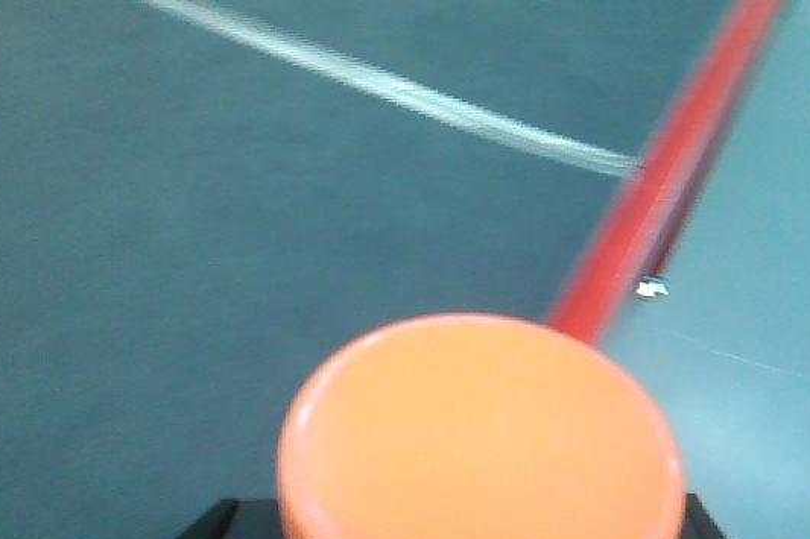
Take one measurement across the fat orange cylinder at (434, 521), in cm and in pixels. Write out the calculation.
True size ≈ 4.5 cm
Endpoints: (283, 521), (681, 521)
Size in the image = 681 - 283 = 398 px
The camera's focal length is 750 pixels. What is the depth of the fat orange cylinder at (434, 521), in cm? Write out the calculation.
Distance = focal length * true size / size in the image = 750 * 4.5 / 398 = 8.5 cm
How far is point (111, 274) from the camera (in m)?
0.523
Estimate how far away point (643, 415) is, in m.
0.097
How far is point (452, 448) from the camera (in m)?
0.091
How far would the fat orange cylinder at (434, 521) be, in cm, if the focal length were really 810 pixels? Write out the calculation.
Distance = focal length * true size / size in the image = 810 * 4.5 / 398 = 9.2 cm
